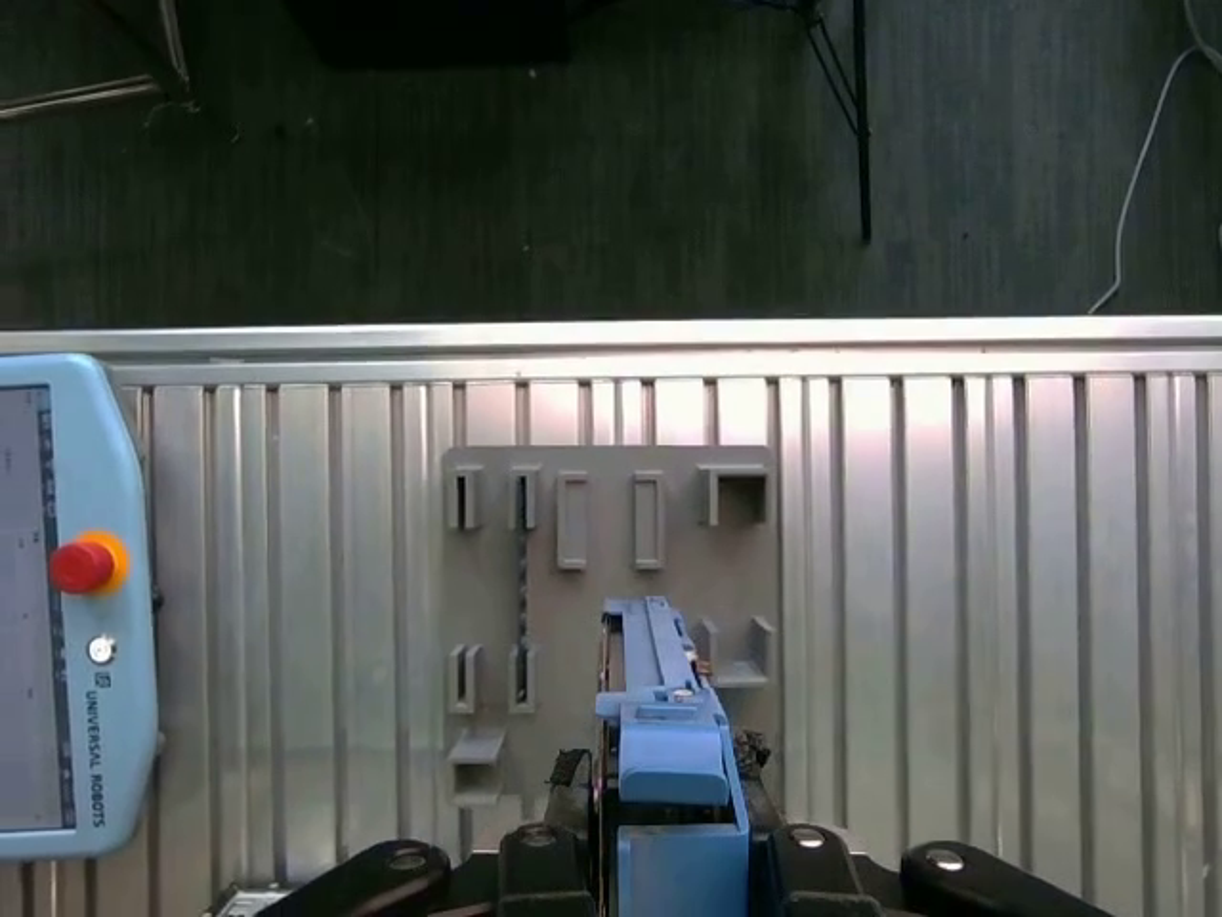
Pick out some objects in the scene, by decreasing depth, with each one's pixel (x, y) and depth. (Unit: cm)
- black metal stand: [852, 94], 120.6 cm
- gray plastic fixture plate: [695, 528], 46.9 cm

